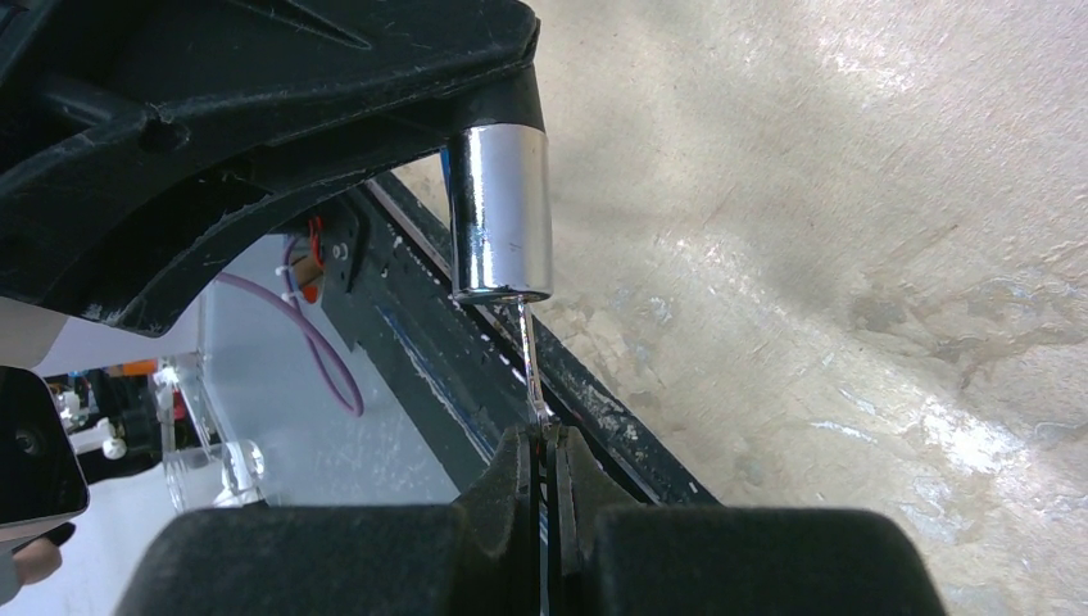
Input: The cylinder: how wide? Answer in centimeters. Just the number.
Output: 2.3
Input: Let me know the depth of the cylinder. Answer in centimeters. Just the number.
Output: 12.7
Input: Okay, and how long is the cylinder? Answer in centimeters. Just the number.
Output: 4.1
